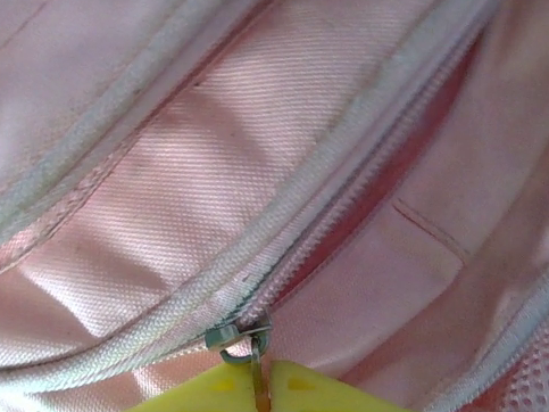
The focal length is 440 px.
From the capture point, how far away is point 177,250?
10.6cm

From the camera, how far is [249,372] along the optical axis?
84 mm

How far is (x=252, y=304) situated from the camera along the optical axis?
10.7 cm

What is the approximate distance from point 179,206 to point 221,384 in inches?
1.84

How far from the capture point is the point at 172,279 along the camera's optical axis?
10.4 cm

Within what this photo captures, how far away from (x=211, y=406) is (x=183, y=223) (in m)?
0.048

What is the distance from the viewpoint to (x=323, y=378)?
0.264 ft

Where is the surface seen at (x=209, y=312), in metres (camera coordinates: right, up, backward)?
(-0.016, -0.026, -0.106)

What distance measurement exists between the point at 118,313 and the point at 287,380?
1.81 inches

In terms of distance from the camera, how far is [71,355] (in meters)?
0.104

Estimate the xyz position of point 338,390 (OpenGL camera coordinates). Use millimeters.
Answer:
(11, -32, -76)

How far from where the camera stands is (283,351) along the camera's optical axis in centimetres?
12.9

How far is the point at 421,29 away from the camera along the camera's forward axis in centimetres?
11.5

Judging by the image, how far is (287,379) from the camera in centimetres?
8.1

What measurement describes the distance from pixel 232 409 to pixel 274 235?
0.042 metres

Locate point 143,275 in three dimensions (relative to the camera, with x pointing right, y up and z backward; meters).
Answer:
(-0.032, -0.017, -0.106)
